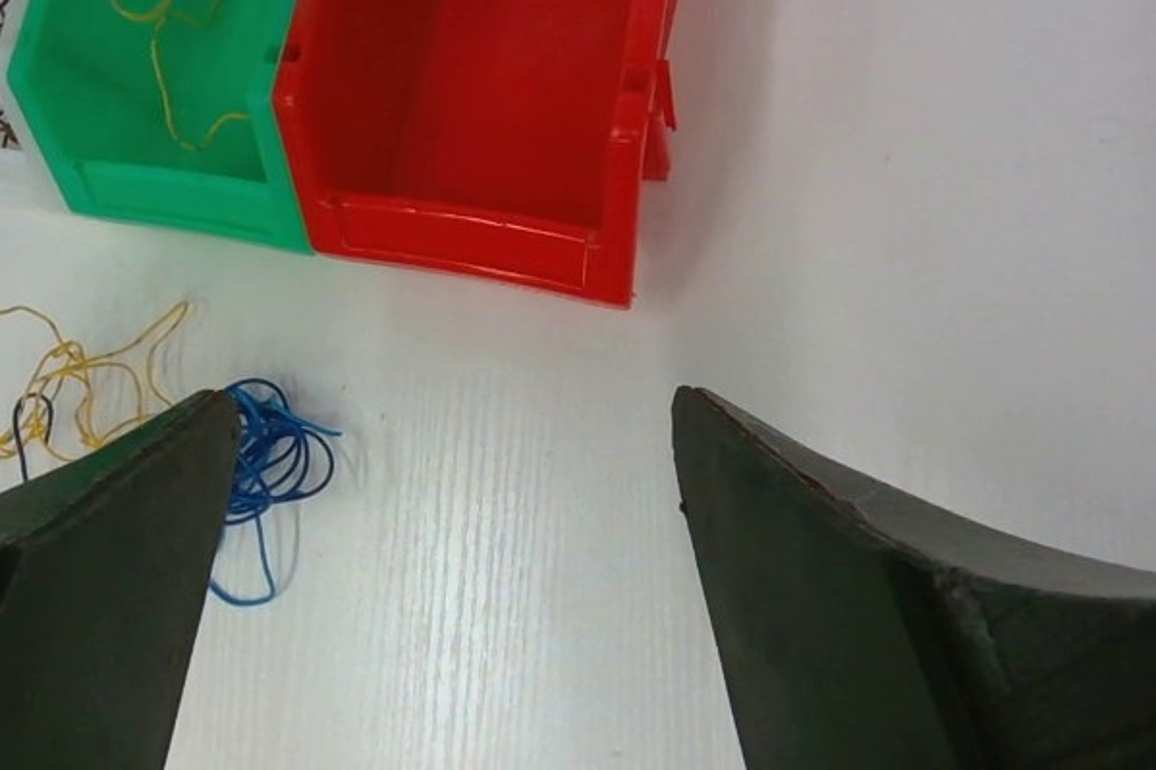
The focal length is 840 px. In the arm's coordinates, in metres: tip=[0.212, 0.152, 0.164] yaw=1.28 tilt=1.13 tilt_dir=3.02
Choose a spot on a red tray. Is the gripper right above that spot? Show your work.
Red tray: at (475, 83)
Spot straight below the gripper: (606, 444)
Gap right in the image ≈ -0.045 m
Gap up in the image ≈ 0.143 m
Image right, in the arm's axes = (cos(yaw), sin(yaw)) = (cos(1.28), sin(1.28)) = (0.287, 0.958)
Image up, in the arm's axes = (-sin(yaw), cos(yaw)) = (-0.958, 0.287)
Move = gap right × image right + gap up × image up = -0.045 × (0.287, 0.958) + 0.143 × (-0.958, 0.287) = (-0.150, -0.002) m
Goal = tip + move = (0.212, 0.152) + (-0.150, -0.002) = (0.062, 0.150) m
Distance to move = √((-0.150)² + (-0.002)²) = 0.150 m
Lined up (within 0.02 m)? 0.150 ≥ 0.02, so no
